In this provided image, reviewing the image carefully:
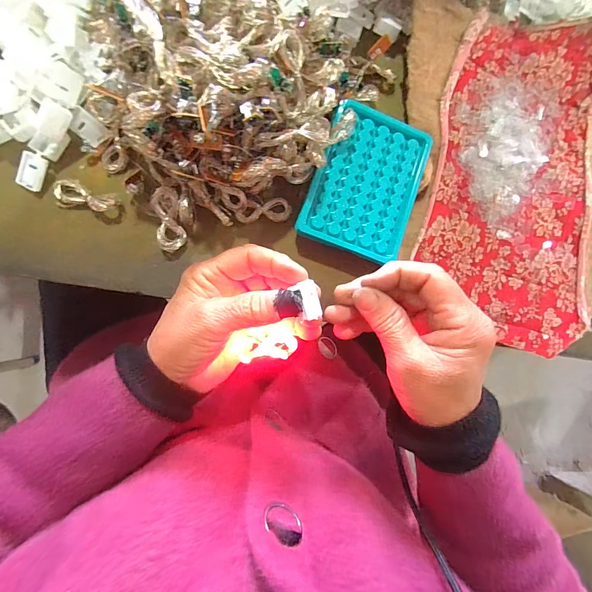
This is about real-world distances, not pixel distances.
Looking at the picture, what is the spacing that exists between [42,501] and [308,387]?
244 mm

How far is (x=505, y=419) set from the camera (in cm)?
109.1

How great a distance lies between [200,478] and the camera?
23.6 centimetres

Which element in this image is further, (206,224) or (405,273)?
(206,224)

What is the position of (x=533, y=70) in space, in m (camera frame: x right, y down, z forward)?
(0.252, -0.240, 0.352)

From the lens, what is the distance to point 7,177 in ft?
0.90

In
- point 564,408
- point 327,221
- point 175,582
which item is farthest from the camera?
point 564,408

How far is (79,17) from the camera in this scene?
0.789ft

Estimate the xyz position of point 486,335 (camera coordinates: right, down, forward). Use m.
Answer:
(0.117, 0.024, 0.203)

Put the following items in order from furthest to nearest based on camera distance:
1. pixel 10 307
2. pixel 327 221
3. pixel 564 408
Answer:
pixel 564 408 > pixel 10 307 > pixel 327 221

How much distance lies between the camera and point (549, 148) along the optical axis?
35.2cm

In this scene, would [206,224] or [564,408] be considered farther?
[564,408]

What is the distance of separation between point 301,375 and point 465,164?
0.28 meters

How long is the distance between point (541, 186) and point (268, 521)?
0.40 m

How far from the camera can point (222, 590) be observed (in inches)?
6.82

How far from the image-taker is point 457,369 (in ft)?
0.67

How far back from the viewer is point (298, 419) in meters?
0.36

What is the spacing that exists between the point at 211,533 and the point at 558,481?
130.8 centimetres

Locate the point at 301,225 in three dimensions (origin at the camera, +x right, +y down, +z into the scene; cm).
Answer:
(0.5, -6.2, 29.5)

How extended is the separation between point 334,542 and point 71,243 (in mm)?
306

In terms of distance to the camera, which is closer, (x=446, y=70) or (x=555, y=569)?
(x=555, y=569)

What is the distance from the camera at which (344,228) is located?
0.30 m

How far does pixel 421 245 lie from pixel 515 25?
263mm
